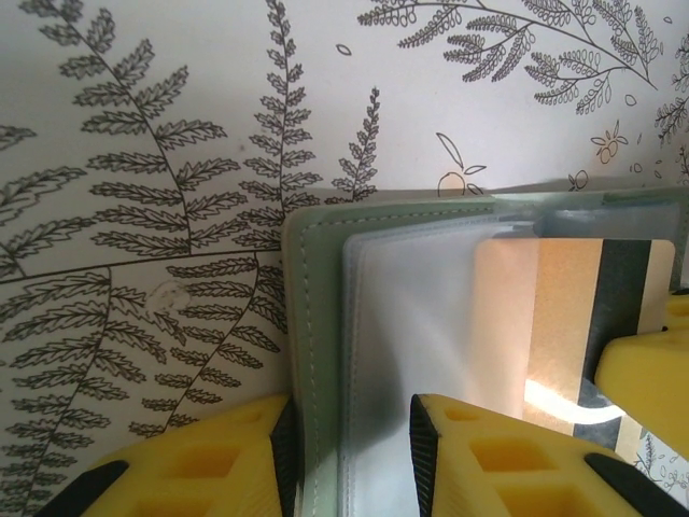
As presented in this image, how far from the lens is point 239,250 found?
0.080m

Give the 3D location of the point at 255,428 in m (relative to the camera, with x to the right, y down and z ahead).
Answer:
(-0.016, 0.030, 0.074)

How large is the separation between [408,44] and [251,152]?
0.041 metres

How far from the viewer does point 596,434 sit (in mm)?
134

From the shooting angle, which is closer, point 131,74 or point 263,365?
point 131,74

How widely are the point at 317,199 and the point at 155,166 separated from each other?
31 millimetres

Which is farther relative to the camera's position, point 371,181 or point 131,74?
point 371,181

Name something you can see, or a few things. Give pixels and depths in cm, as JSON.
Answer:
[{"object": "holder", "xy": [318, 324], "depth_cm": 8.7}, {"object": "tabletop", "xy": [163, 129], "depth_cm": 6.9}, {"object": "beige card", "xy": [538, 312], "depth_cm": 11.5}]

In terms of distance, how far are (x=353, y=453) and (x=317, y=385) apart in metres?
0.022

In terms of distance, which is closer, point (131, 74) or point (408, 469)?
point (131, 74)

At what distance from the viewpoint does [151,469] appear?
61mm

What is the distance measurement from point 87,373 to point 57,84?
0.047m

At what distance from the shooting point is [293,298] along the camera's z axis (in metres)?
0.085

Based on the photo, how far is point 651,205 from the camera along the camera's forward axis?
0.143 metres

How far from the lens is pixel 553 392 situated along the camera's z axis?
123 millimetres

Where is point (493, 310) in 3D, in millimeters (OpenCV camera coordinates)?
(38, 13, 109)

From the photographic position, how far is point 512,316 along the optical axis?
113 millimetres

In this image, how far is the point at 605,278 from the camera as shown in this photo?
11.2cm
